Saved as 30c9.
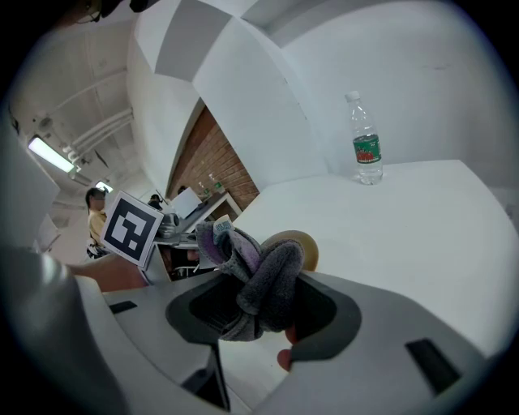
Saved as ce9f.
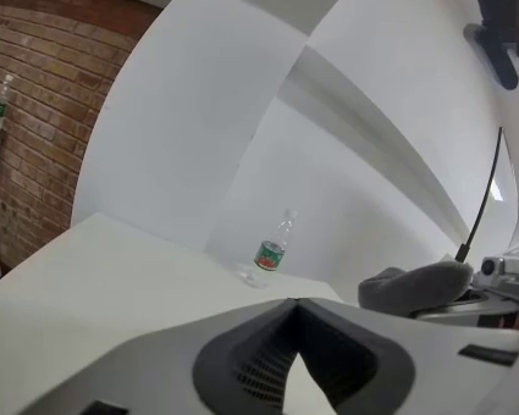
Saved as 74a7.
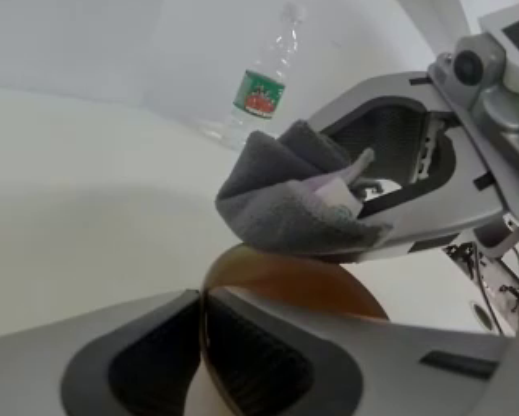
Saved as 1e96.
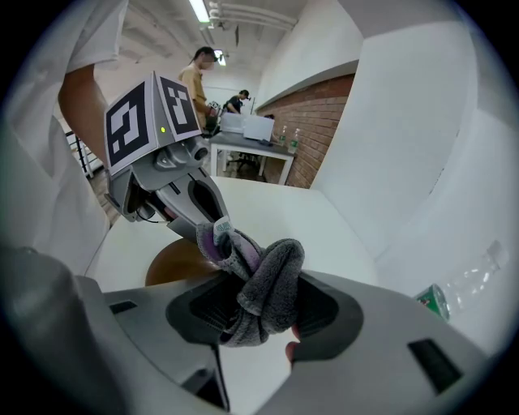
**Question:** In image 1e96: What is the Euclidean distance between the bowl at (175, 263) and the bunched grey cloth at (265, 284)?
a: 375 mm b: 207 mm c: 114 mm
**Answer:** c

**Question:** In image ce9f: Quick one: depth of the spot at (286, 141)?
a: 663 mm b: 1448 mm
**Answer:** a

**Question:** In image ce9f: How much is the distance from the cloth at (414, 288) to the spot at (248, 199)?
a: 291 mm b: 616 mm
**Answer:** b

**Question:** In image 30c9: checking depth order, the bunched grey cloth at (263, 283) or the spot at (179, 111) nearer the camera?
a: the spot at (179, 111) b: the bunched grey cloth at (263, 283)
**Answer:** b

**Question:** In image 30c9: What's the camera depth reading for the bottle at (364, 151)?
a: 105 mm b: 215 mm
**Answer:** b

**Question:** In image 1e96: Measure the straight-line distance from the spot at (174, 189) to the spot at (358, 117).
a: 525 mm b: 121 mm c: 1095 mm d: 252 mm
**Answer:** a

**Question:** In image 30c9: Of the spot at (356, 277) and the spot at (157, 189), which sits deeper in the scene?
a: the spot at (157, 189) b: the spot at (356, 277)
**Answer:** a

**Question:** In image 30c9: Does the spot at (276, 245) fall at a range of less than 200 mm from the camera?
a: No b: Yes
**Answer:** b

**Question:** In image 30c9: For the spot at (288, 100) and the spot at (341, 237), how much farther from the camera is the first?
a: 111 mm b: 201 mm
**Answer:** a

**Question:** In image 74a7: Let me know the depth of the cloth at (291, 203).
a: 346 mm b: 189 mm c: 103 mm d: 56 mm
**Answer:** c

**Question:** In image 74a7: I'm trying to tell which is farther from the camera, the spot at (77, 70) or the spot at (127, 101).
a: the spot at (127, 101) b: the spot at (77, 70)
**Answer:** a

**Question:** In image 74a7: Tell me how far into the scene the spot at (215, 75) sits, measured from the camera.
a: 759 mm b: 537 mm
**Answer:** b

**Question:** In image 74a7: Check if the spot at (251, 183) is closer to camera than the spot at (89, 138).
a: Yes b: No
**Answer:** a

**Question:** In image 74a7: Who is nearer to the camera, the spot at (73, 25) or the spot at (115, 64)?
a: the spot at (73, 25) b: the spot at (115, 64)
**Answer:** a

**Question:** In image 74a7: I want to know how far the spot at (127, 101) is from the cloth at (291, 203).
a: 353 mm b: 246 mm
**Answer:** a

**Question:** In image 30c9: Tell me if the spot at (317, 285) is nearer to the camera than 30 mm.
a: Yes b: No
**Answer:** b

